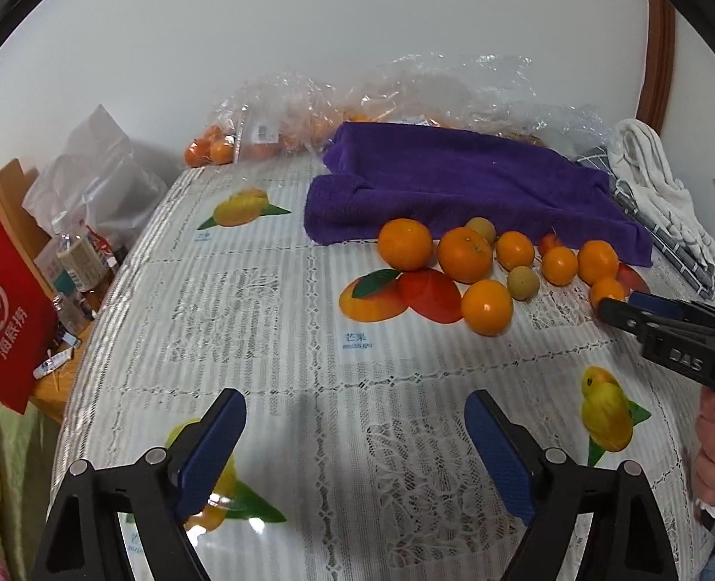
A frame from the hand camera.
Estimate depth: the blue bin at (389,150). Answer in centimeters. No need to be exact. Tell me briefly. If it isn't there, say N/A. N/A
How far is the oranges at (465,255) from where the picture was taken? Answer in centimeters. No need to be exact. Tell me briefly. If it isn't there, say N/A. 20 cm.
